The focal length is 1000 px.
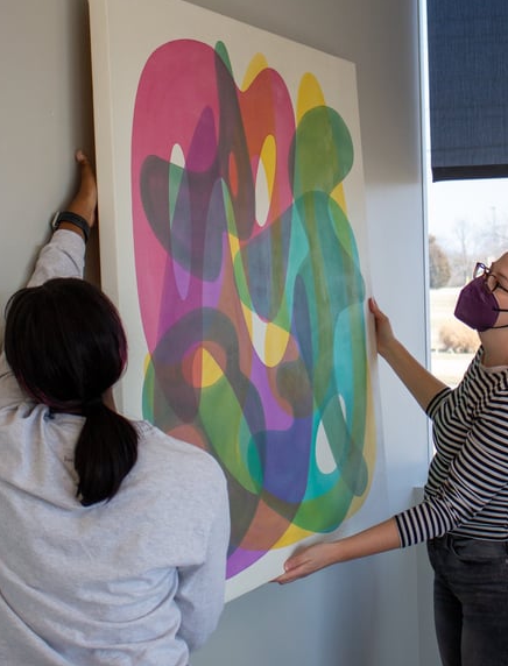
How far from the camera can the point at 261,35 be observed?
1.99 m

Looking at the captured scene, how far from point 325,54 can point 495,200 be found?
3.38 ft

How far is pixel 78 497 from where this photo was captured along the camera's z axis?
4.25 ft

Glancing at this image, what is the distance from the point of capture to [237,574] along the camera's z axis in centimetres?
183

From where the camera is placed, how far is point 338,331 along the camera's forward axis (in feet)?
7.37

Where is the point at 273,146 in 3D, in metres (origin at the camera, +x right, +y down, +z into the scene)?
(0.04, -0.38, 2.02)

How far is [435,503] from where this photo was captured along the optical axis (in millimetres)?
2088

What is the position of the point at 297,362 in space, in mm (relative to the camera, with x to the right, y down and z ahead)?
(90, 61, 2070)

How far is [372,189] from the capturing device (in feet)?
8.73

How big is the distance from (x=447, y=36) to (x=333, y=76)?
923 mm

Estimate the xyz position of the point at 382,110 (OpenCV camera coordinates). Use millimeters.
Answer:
(358, -620, 2771)

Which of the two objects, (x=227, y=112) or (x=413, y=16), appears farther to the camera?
(x=413, y=16)

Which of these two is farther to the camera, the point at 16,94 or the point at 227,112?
the point at 227,112

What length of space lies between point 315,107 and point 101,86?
74 cm

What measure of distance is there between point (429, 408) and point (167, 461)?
1205 mm

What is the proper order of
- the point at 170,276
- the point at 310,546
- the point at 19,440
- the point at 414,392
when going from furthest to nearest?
1. the point at 414,392
2. the point at 310,546
3. the point at 170,276
4. the point at 19,440

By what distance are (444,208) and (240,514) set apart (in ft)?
5.22

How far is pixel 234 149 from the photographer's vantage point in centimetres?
188

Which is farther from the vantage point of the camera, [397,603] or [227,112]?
[397,603]

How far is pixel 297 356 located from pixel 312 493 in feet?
0.95

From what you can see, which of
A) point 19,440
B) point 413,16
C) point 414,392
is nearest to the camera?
point 19,440

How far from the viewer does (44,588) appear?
4.28ft

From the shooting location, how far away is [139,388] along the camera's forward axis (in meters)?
1.61
